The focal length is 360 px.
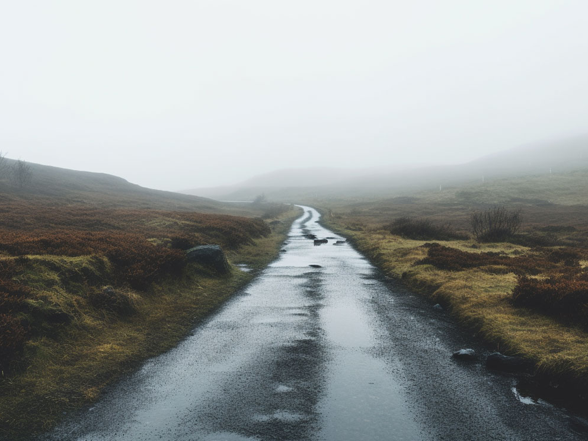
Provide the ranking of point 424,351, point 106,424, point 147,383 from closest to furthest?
point 106,424
point 147,383
point 424,351

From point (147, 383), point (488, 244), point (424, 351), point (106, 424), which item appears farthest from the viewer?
point (488, 244)

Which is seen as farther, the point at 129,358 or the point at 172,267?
the point at 172,267

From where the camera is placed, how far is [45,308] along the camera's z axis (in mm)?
10633

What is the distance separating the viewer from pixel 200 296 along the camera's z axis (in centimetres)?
1665

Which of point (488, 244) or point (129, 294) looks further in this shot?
point (488, 244)

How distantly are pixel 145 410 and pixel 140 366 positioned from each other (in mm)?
2453

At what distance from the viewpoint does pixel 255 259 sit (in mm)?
27369

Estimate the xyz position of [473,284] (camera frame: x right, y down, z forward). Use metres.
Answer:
(8.46, 3.04, 16.44)

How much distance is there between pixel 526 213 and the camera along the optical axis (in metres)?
59.4

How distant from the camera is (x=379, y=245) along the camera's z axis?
102 ft

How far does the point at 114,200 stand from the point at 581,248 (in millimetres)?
68936

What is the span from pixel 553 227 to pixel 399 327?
37413 millimetres

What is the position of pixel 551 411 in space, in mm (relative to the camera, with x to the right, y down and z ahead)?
(5339, 3964, 7168)

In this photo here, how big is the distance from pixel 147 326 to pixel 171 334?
113cm

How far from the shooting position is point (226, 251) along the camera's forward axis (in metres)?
28.2

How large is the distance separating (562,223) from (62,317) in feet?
176

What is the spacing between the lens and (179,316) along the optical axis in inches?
546

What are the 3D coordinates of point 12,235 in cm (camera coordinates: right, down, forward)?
(-1360, 71, 1777)

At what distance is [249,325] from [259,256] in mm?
16198

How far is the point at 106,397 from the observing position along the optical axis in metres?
8.01

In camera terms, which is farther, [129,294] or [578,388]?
[129,294]

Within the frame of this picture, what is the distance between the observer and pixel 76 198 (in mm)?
61652
